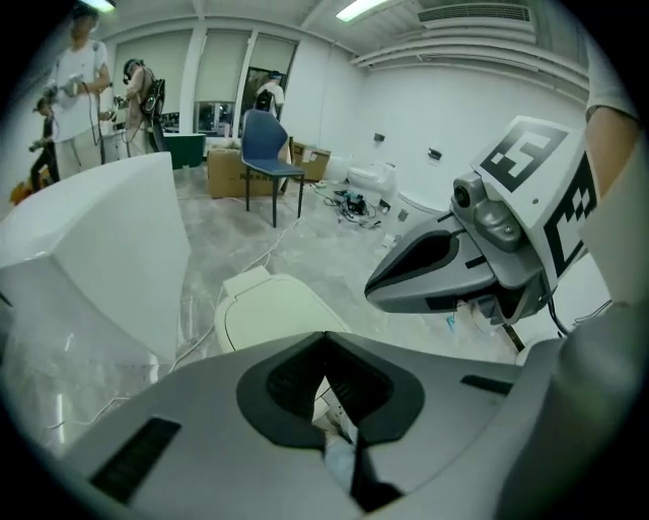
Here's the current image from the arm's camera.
Operator: What is the distance between the camera and the spot at (410, 205)? A rough figure will do. Reply in plain English.
Robot: I'd say 1.3 meters.
Operator: What is the distance between the camera and the spot at (339, 164)? A rough figure will do. Reply in plain English.
Robot: I'd say 2.6 meters.
Operator: What is the distance between the camera and the spot at (390, 201)? A rough figure will do. Reply in plain English.
Robot: I'd say 2.4 meters.
